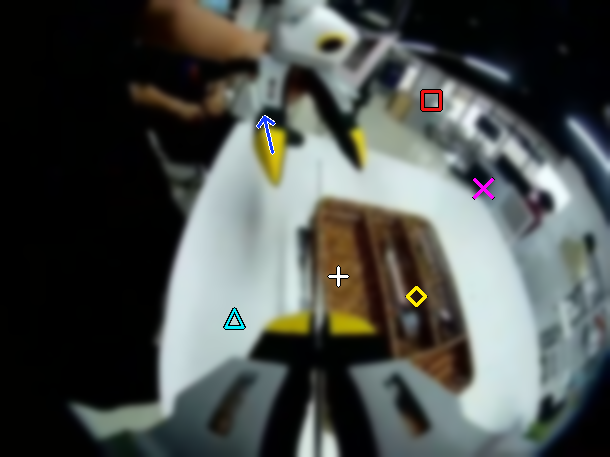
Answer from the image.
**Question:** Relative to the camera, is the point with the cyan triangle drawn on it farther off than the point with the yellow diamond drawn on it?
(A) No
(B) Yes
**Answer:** (A) No

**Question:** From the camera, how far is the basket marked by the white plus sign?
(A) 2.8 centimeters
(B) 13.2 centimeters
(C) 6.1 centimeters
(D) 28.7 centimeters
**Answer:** (D) 28.7 centimeters

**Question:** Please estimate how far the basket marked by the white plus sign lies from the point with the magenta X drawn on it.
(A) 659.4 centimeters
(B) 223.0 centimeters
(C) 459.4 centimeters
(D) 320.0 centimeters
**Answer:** (C) 459.4 centimeters

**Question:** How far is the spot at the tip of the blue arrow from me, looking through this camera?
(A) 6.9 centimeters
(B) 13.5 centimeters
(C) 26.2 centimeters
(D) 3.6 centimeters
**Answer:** (B) 13.5 centimeters

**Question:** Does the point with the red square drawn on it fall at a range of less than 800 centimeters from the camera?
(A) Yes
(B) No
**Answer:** (A) Yes

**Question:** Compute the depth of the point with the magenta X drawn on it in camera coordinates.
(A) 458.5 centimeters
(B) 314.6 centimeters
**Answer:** (B) 314.6 centimeters

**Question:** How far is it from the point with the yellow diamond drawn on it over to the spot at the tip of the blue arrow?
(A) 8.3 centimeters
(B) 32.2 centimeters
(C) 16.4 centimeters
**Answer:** (B) 32.2 centimeters

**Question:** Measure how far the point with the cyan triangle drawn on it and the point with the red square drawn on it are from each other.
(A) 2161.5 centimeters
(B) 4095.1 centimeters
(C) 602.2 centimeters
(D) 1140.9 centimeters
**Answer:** (C) 602.2 centimeters

